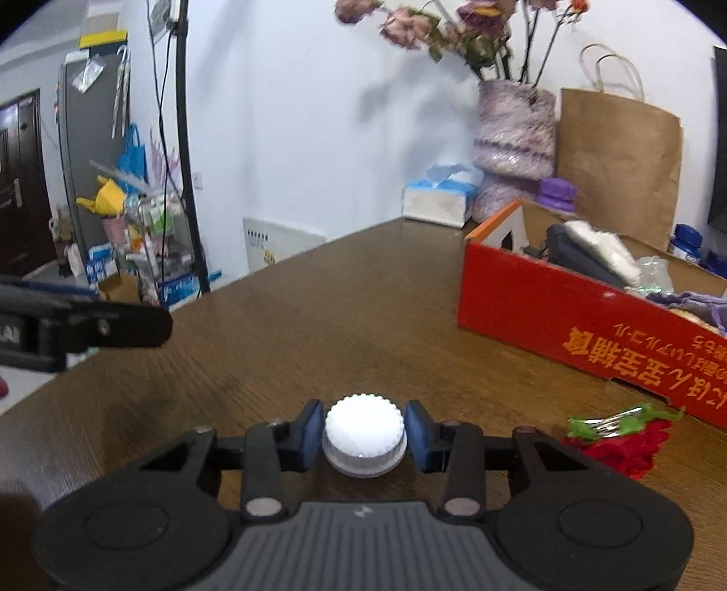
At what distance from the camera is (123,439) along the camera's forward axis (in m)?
0.156

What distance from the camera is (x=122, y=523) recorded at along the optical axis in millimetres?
41

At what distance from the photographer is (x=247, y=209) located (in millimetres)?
1086

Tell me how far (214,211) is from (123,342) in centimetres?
134.6

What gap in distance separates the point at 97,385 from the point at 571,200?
572 millimetres

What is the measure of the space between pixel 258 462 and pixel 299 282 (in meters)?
0.267

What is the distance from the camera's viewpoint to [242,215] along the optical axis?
3.672ft

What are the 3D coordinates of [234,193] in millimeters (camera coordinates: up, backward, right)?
(488, -1099, -474)

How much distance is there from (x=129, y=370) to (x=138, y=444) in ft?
0.261

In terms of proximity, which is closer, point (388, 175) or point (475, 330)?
point (475, 330)

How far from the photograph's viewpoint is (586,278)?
17.8 cm

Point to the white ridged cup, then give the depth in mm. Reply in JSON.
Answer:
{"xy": [363, 434], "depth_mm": 127}

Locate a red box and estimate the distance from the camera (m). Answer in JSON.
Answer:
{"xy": [590, 327], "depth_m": 0.190}

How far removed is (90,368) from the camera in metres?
0.206

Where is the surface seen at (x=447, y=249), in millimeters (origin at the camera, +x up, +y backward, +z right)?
(97, -402, 103)

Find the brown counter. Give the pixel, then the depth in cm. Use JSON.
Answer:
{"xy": [345, 318], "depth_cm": 26.9}

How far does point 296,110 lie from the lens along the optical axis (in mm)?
761

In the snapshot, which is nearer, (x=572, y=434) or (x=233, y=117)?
(x=572, y=434)

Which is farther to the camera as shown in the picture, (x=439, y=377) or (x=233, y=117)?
(x=233, y=117)

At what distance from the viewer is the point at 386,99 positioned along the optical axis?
601mm
